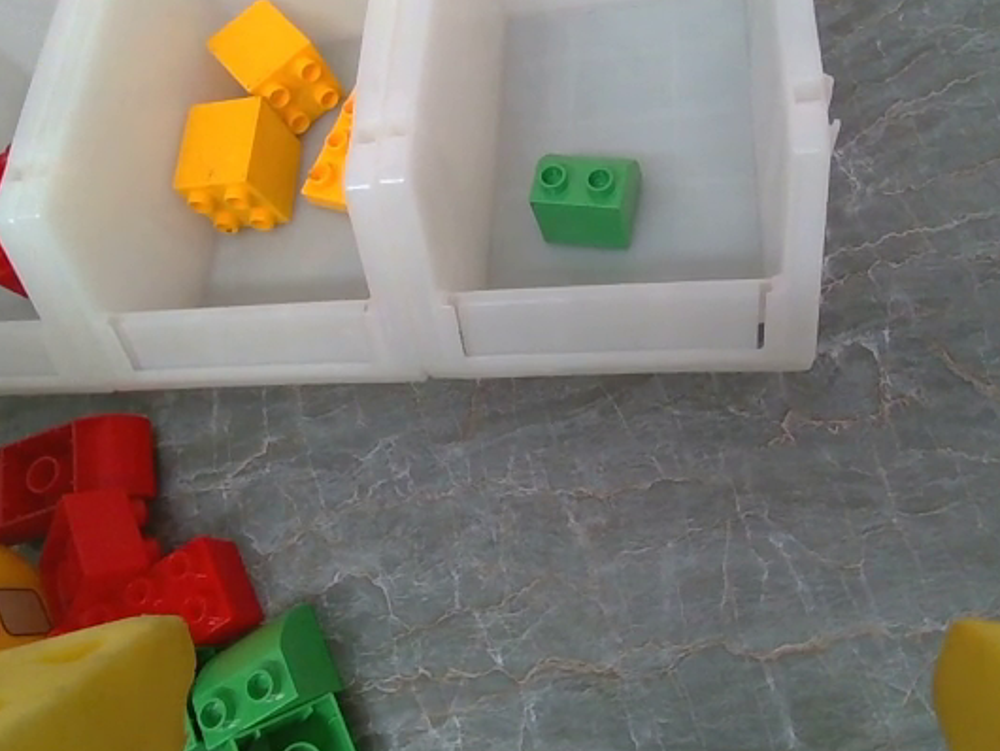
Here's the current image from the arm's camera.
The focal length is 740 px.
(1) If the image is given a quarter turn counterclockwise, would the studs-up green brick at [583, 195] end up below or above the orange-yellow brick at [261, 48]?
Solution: Above.
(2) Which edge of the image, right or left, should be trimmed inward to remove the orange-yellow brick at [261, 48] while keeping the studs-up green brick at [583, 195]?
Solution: Left.
